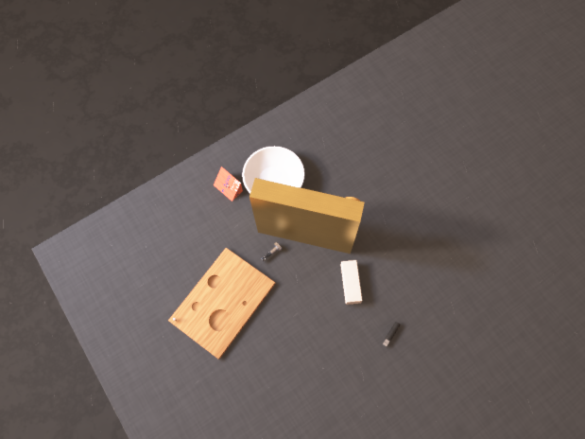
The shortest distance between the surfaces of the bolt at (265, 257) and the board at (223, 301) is 2.1 centimetres.
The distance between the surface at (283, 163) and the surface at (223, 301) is 32.0 centimetres.
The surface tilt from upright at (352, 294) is 89°.
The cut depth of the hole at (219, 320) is 0.9 centimetres.
